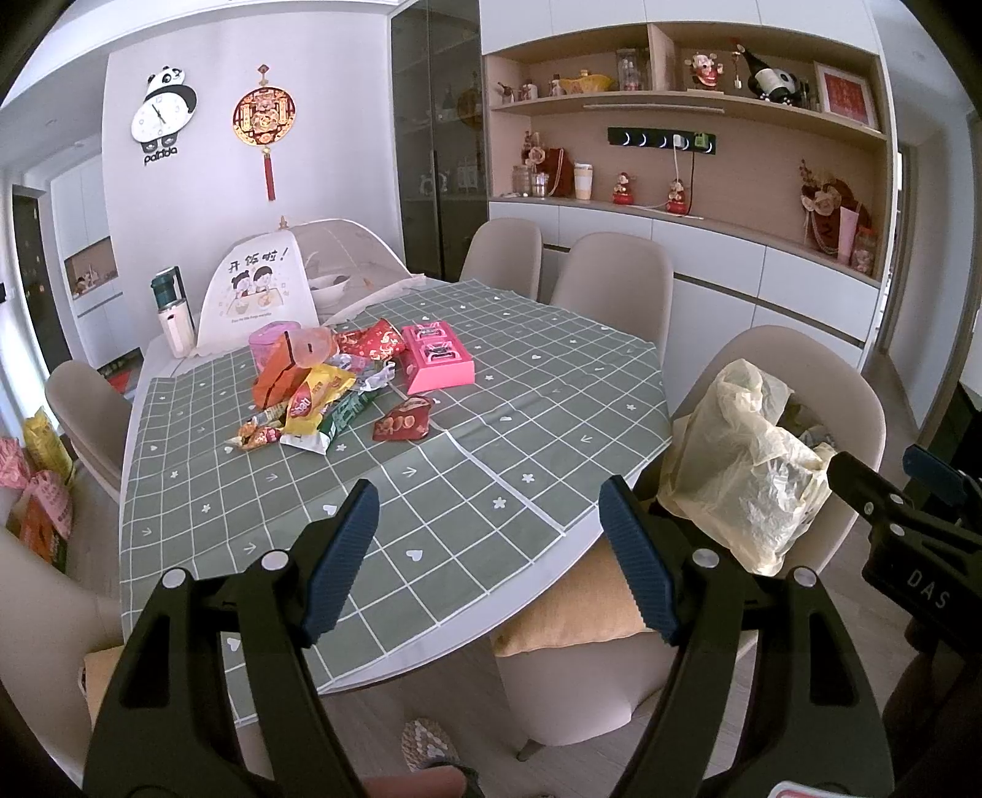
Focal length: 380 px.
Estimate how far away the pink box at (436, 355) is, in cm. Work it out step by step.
Actual span ≈ 9.0 cm
Edges: (409, 358), (468, 352)
Span in the image = sqrt((468 - 409)^2 + (358 - 352)^2) = 59 px
Depth = focal length * actual span / span in the image = 380 * 9.0 / 59 = 58.0 cm
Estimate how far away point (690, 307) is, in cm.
114.7
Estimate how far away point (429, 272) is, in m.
2.213
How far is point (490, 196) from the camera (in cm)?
163.6
